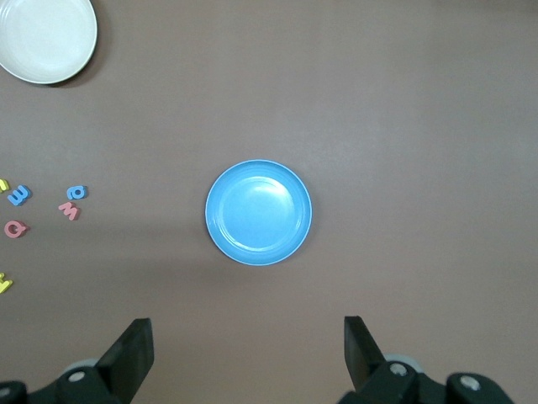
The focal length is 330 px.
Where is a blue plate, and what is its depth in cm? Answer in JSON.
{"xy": [258, 206], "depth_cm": 62.0}
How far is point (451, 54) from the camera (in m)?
0.613
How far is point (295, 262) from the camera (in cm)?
63.0
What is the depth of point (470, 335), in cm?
64.2
